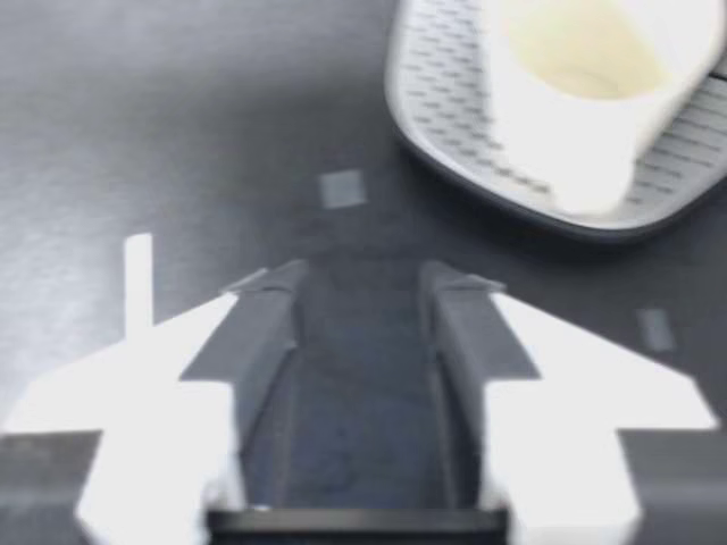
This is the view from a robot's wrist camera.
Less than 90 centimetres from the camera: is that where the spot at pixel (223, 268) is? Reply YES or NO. YES
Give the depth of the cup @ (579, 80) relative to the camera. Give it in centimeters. 33.4 centimetres
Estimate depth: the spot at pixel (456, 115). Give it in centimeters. 33.4 centimetres
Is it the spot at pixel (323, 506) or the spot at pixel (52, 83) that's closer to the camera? The spot at pixel (323, 506)
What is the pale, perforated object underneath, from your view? It is under the white cup.
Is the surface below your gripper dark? Yes, it's dark.
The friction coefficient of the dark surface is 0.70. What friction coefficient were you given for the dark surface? 0.70
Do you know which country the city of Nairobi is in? Kenya
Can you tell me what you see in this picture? Your grey and white gripper is over a dark surface, with a white cup resting on a pale, perforated tray or basket nearby.
